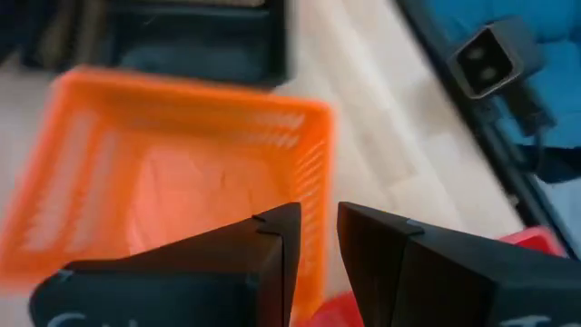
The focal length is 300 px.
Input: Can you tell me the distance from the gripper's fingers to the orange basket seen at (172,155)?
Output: 0.134 metres.
